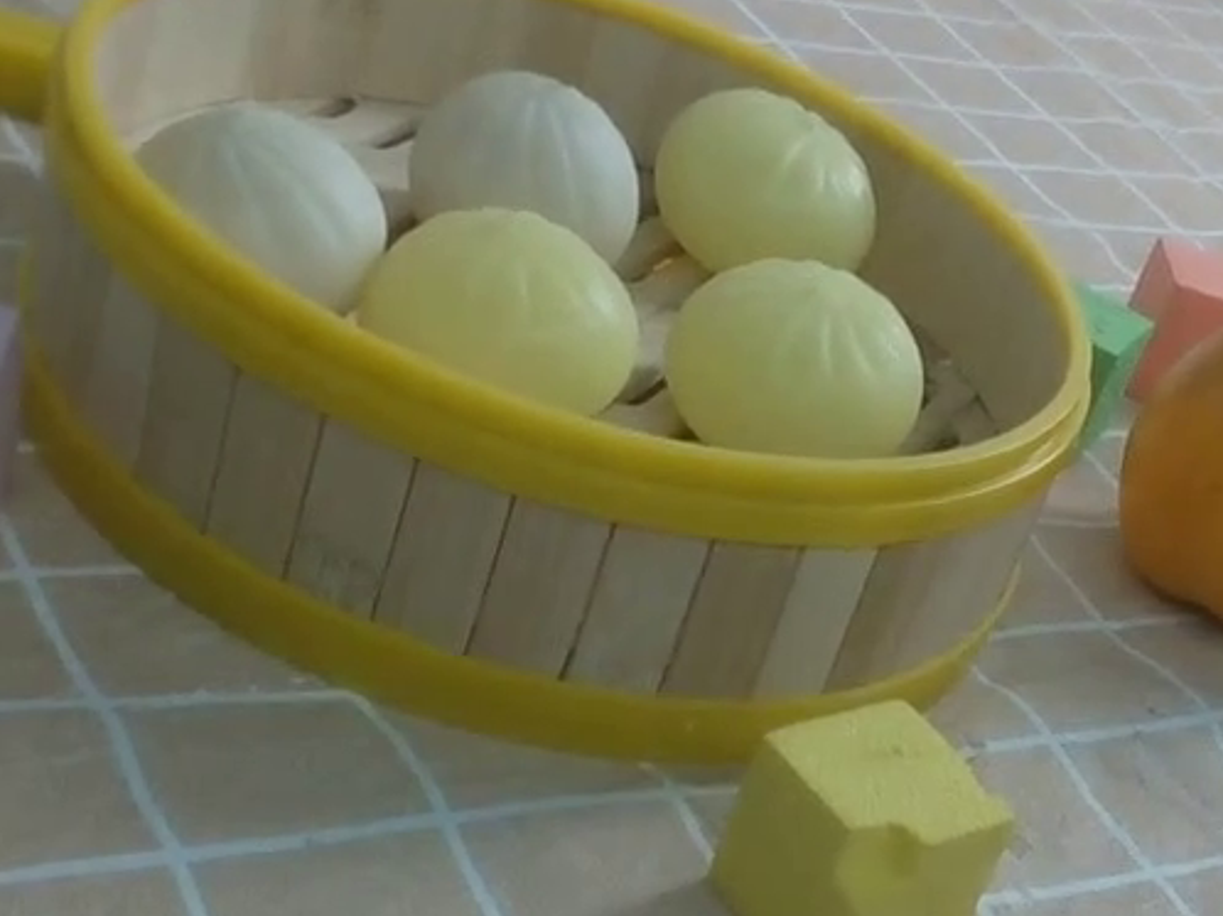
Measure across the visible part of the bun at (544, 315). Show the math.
Actual size ≈ 5.1 cm
Opposite edges: (392, 248), (637, 356)
Size in the image = sqrt((637 - 392)^2 + (356 - 248)^2) = 268 px
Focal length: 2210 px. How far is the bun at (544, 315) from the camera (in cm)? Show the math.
Distance from the camera = focal length * actual size / size in the image = 2210 * 5.1 / 268 = 42.1 cm
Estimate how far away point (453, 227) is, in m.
0.434
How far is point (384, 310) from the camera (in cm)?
42.7
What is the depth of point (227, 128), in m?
0.424
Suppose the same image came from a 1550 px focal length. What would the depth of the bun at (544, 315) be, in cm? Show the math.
Distance from the camera = focal length * actual size / size in the image = 1550 * 5.1 / 268 = 29.5 cm
